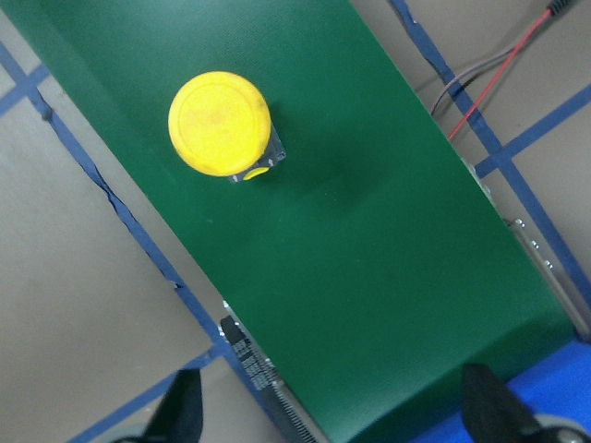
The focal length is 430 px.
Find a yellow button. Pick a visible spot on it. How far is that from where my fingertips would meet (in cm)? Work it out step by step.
Where the fingertips would meet: pixel (328, 376), depth ≈ 16.0 cm
Yellow button: pixel (218, 115), depth ≈ 16.0 cm
Ahead = object depth - fingertip depth = 16.0 - 16.0 = 0.0 cm
Right of the fingertips ≈ -4.1 cm
Down from the fingertips ≈ -9.7 cm
Distance = sqrt(ahead^2 + right^2 + down^2) = sqrt(0.0^2 + (-4.1)^2 + (-9.7)^2) = 10.5 cm
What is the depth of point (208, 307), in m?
0.320
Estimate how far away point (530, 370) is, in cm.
23.8
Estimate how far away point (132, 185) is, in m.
0.310
